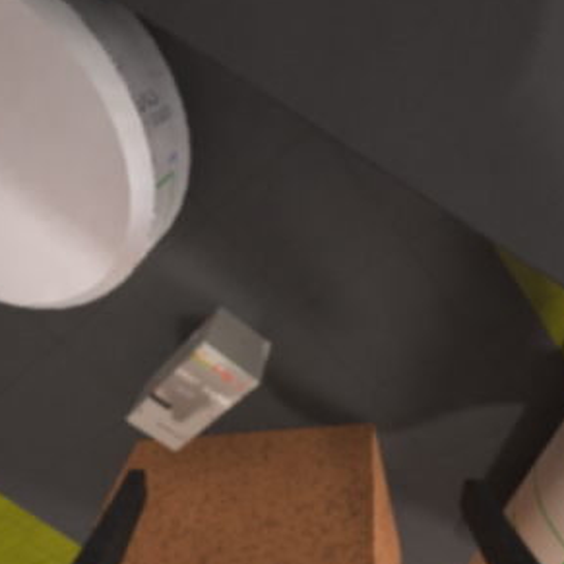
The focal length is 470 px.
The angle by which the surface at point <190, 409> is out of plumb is 90 deg.
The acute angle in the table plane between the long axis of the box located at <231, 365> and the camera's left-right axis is 50 deg.
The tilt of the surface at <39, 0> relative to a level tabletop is 44 deg.
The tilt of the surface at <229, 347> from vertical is 1 deg.
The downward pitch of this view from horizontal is 60 deg.
